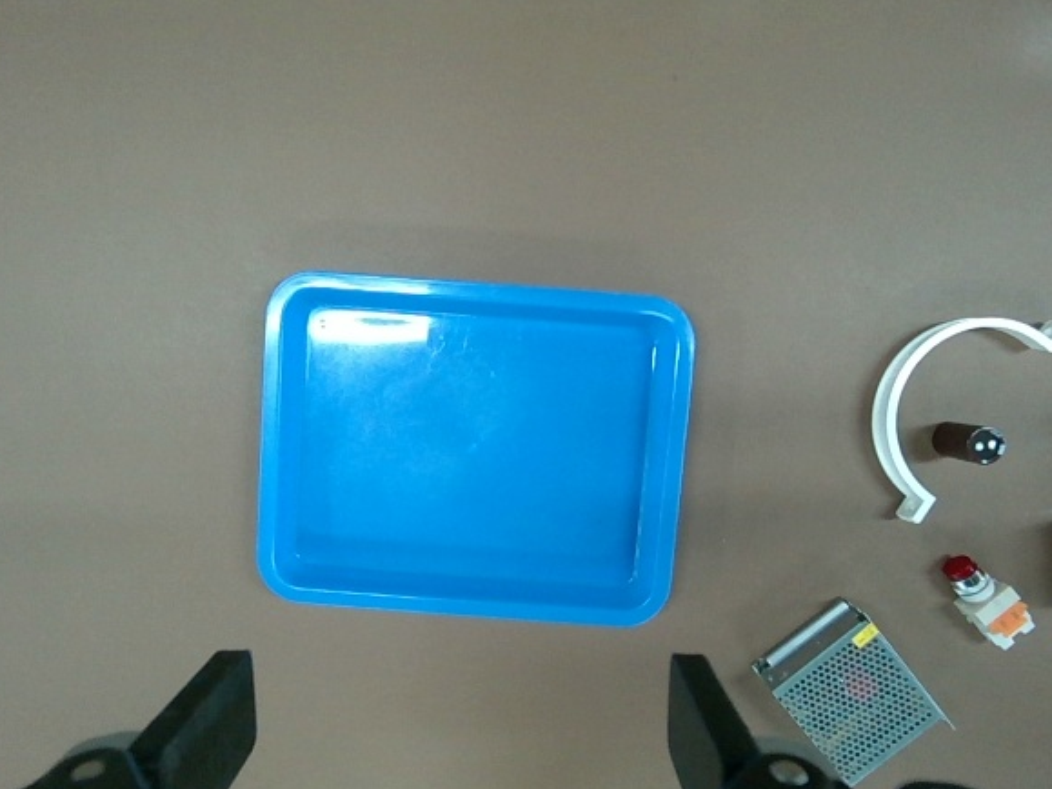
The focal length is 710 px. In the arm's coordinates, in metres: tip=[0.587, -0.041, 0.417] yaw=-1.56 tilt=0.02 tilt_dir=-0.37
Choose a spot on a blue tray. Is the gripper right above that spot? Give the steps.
Blue tray: pixel (473, 444)
Where the gripper would land: (489, 467)
Gap right in the picture: about -0.014 m
Gap up in the picture: about 0.020 m
Picture right, in the arm's axes = (cos(yaw), sin(yaw)) = (cos(-1.56), sin(-1.56)) = (0.011, -1.000)
Picture up, in the arm's axes = (-sin(yaw), cos(yaw)) = (1.000, 0.011)
Move = gap right * picture right + gap up * picture up = -0.014 * (0.011, -1.000) + 0.020 * (1.000, 0.011) = (0.020, 0.014) m
Goal = tip + move = (0.587, -0.041) + (0.020, 0.014) = (0.607, -0.027) m
Length of the move = sqrt(0.020^2 + 0.014^2) = 0.024 m
Lined up (within 0.02 m)? 0.024 >= 0.02, so no
